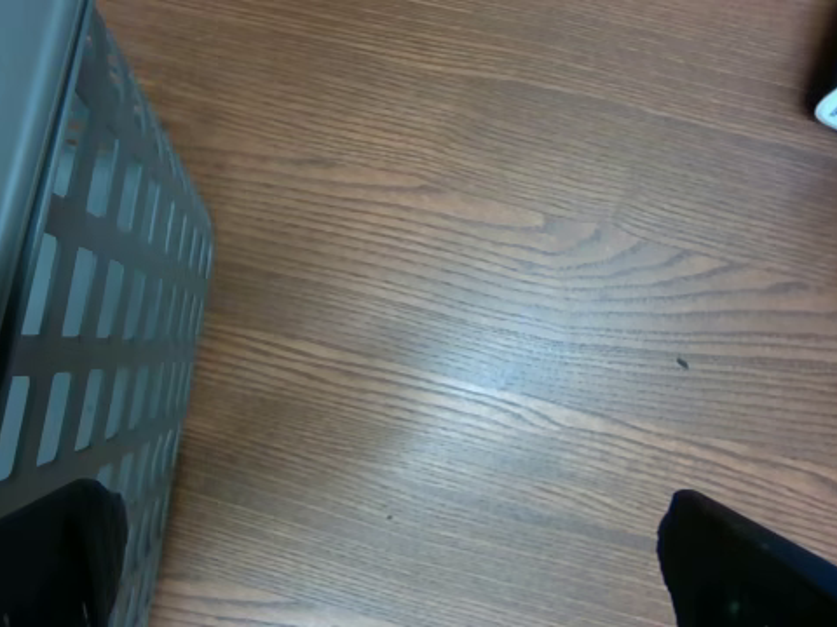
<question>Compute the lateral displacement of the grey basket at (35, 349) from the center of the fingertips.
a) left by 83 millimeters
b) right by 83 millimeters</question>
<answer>a)</answer>
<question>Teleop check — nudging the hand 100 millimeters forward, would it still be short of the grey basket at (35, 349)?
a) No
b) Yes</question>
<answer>a)</answer>
